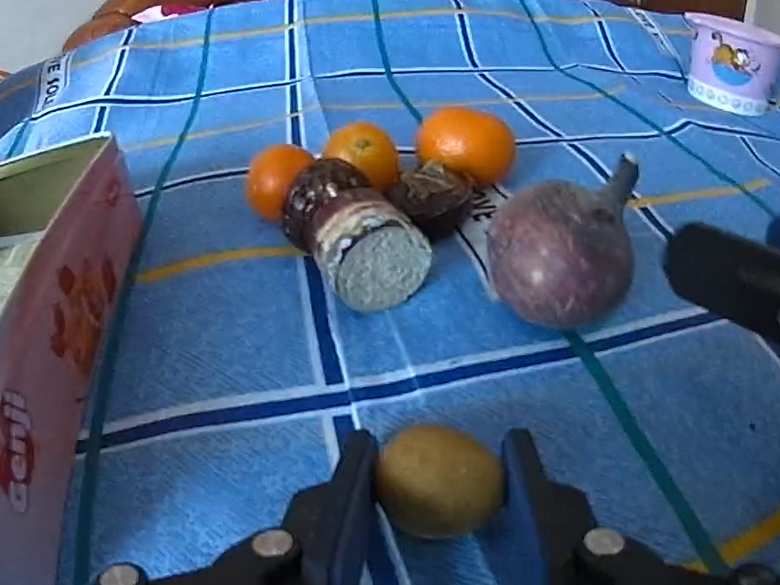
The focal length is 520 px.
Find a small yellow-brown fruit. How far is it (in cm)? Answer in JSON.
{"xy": [441, 478], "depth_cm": 10.1}
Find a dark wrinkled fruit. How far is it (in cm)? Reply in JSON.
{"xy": [432, 194], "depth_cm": 19.7}
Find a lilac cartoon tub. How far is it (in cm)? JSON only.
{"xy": [734, 72], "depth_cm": 37.1}
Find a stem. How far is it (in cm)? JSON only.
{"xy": [559, 254], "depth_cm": 14.2}
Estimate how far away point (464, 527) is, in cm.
10.2
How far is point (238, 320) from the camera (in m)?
0.164
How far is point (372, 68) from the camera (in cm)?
38.1
